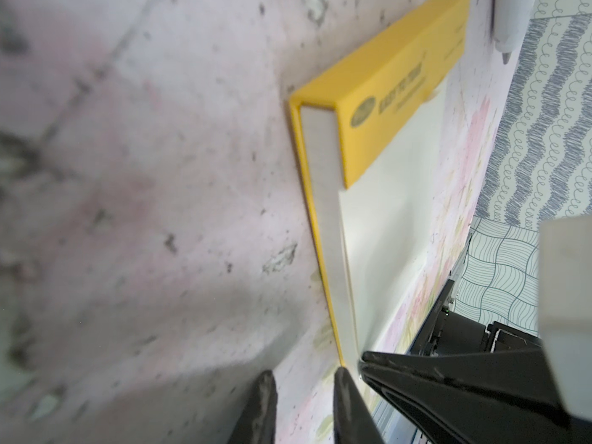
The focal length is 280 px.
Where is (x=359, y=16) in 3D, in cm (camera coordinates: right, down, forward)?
(1.9, -5.6, 8.2)

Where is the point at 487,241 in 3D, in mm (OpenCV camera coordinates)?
(436, 43, 629)

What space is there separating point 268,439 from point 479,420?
8.0 cm

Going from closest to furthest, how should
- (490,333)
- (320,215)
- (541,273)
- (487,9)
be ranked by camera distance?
1. (541,273)
2. (320,215)
3. (487,9)
4. (490,333)

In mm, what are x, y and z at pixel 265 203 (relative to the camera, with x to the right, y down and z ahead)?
(-8, -4, 72)

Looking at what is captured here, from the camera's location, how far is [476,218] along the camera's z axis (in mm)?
631

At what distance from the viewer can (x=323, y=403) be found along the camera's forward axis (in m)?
0.147

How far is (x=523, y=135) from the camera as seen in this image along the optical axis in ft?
1.792

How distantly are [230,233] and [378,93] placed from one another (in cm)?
4.8

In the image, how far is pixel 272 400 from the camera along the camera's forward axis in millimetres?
81

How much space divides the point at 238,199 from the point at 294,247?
0.029 meters

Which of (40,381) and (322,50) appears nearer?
(40,381)

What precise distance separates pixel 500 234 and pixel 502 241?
0.60 inches

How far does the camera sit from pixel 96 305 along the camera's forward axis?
0.047 metres

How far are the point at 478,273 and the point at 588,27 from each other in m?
0.464

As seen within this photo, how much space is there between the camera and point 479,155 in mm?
394

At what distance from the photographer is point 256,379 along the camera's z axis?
0.297 feet

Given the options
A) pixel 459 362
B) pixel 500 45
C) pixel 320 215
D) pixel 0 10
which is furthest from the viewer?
pixel 500 45

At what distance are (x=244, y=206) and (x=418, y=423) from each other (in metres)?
0.136

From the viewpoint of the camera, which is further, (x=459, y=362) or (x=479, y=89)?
(x=479, y=89)

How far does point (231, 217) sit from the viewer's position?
0.212ft

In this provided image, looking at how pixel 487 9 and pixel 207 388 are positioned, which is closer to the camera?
pixel 207 388

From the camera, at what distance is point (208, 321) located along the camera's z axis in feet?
0.222
